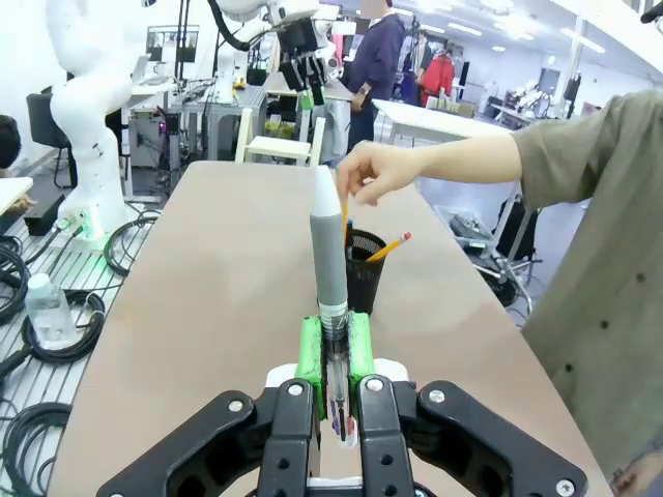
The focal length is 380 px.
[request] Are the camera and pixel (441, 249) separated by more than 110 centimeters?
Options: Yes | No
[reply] No
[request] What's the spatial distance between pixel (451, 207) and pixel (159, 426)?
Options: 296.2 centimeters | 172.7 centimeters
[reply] 296.2 centimeters
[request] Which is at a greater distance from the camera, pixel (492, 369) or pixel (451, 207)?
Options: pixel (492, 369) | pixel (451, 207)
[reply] pixel (451, 207)
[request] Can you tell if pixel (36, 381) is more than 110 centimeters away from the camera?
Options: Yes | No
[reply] No
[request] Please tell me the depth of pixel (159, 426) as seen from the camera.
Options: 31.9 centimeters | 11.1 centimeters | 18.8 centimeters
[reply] 31.9 centimeters
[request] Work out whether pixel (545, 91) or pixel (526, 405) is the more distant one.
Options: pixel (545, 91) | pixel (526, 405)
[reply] pixel (545, 91)
